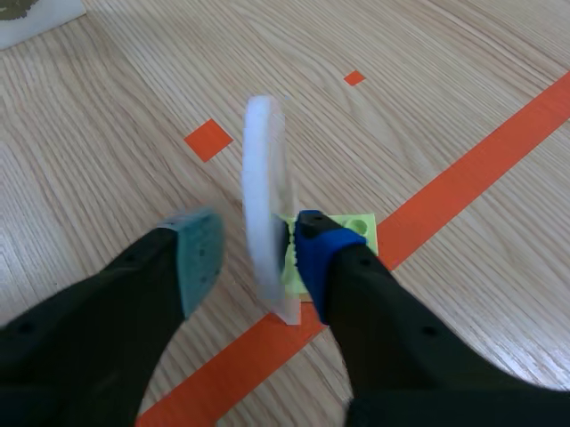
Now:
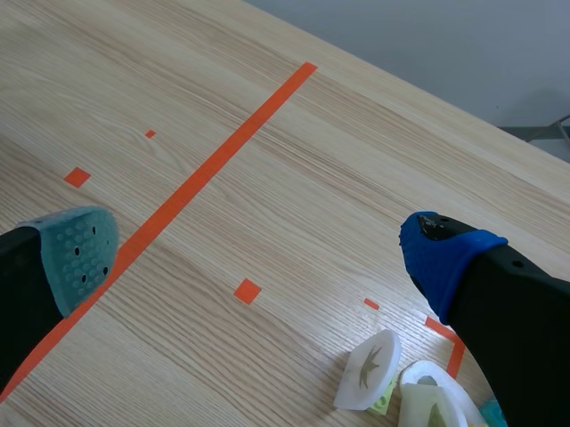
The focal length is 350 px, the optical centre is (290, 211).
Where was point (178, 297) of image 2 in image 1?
out of view
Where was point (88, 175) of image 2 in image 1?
[228, 140]
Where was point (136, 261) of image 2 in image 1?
[285, 364]
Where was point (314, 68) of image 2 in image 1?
out of view
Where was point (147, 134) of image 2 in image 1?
[348, 78]
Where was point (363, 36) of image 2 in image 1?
out of view
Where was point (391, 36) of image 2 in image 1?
out of view
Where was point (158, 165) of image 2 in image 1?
[364, 147]
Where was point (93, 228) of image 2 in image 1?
on the gripper
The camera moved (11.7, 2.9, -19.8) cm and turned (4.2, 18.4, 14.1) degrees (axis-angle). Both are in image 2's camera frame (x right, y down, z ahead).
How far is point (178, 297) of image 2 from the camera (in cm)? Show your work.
Match in image 1: out of view, so can't triangulate
Depth ≈ 31.8 cm
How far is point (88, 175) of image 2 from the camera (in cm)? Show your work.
Match in image 1: (228, 140)
Lens distortion: small
Corrected for the turn = (228, 140) rotated by (-4.2, -18.4, -14.1) degrees = (88, 193)
Parallax in y = 193 − 175 = 18 px
Pixels from centre = 193 − 211 = -18 px
Depth = (focal length × move down − pixels from centre × move ahead) / parallax = (350 × 2.9 − (-18) × (-19.8)) / 18 = (1015 − 356.4) / 18 = 658.6 / 18 = 36.6 cm
